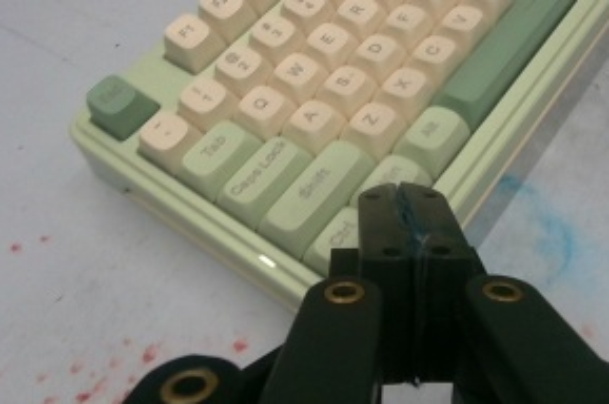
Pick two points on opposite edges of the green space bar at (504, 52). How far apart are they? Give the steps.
True size ≈ 1.8 cm
Edge pixels: (486, 38), (524, 68)
Apparent size = √((524 - 486)² + (68 - 38)²) = 48 px
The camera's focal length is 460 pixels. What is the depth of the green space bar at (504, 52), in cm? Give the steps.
Depth = focal length · true size / apparent size = 460 · 1.8 / 48 = 17.2 cm
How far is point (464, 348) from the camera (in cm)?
8.3
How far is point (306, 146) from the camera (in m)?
0.153
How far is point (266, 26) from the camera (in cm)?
17.3
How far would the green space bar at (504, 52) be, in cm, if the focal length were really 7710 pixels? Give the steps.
Depth = focal length · true size / apparent size = 7710 · 1.8 / 48 = 289.1 cm
